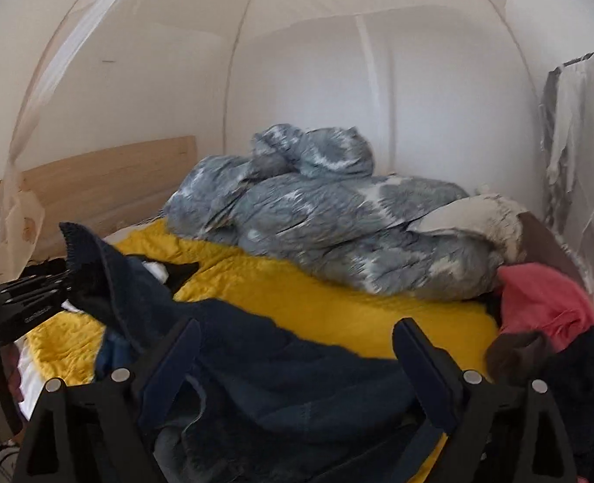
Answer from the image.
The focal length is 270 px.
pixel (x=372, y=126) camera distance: 1201 mm
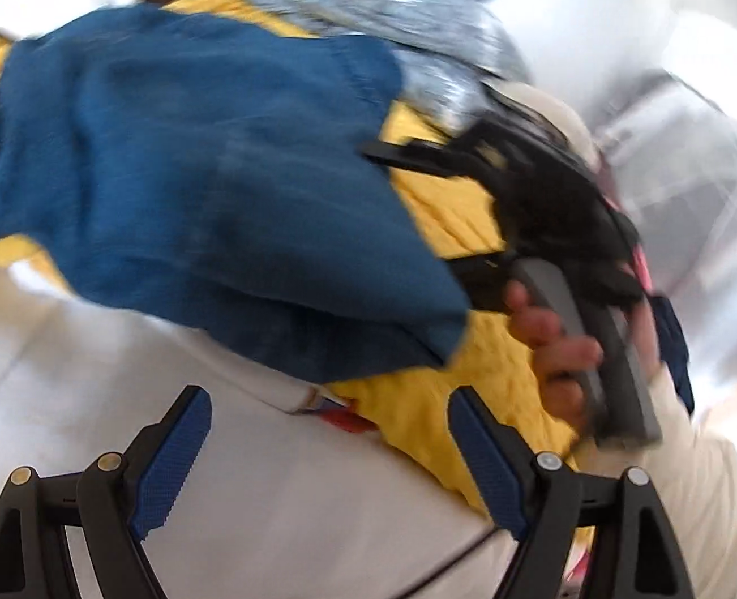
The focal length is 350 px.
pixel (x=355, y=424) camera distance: 163 mm
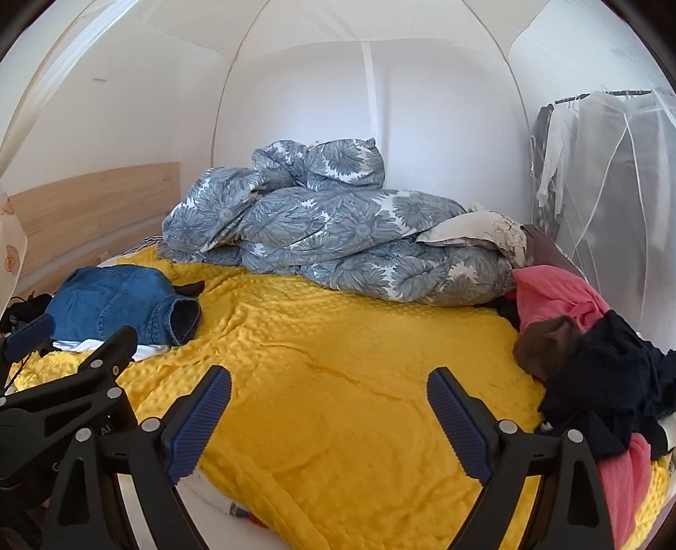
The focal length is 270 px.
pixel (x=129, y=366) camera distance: 324 mm
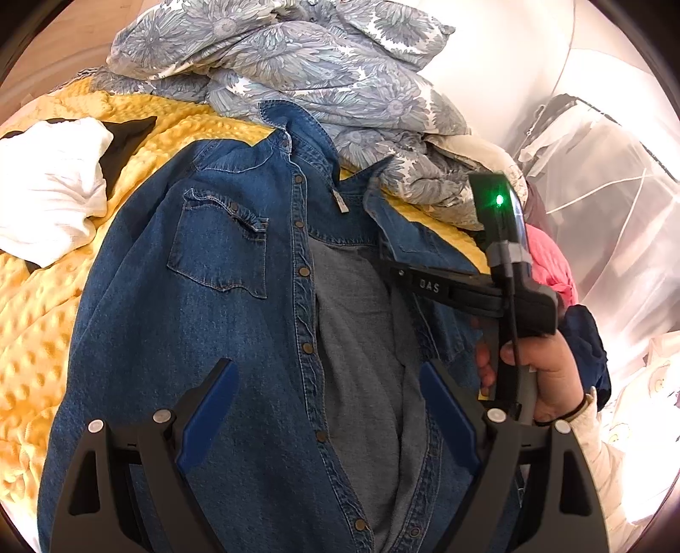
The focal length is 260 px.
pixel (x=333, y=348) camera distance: 215 mm
